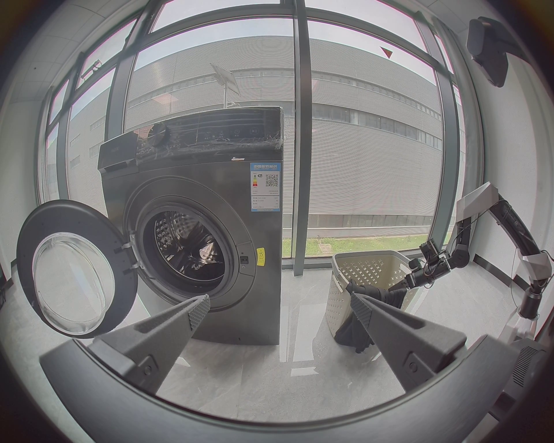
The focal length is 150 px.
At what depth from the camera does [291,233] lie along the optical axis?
3.479ft

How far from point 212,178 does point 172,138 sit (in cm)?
14.3

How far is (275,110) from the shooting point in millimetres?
279

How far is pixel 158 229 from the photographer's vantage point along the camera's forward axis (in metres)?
0.425

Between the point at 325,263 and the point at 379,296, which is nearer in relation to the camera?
the point at 379,296

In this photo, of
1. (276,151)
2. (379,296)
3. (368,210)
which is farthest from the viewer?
(368,210)

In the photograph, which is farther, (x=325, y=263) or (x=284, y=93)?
(x=325, y=263)

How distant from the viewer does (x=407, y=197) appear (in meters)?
1.004

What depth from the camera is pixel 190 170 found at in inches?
12.15

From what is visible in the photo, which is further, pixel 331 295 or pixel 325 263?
pixel 325 263

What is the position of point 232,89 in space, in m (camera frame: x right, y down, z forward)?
(-0.283, -0.846, 0.750)

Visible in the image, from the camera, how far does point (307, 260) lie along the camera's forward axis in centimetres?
112.1

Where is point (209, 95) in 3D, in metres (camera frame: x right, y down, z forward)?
(-0.456, -0.849, 0.776)

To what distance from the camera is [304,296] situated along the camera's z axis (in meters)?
0.852

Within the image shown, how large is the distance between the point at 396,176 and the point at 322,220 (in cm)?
70.1

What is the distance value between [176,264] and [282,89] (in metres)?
1.131

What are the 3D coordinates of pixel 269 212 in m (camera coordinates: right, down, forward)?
(-0.015, -0.021, 0.348)

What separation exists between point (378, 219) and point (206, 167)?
1236 millimetres

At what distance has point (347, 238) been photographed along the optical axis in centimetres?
110.4

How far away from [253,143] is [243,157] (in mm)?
37

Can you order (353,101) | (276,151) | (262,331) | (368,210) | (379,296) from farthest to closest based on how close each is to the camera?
(368,210) > (353,101) > (262,331) > (379,296) > (276,151)

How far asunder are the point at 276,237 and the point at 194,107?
1076mm

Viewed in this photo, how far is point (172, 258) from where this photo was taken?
1.619 feet
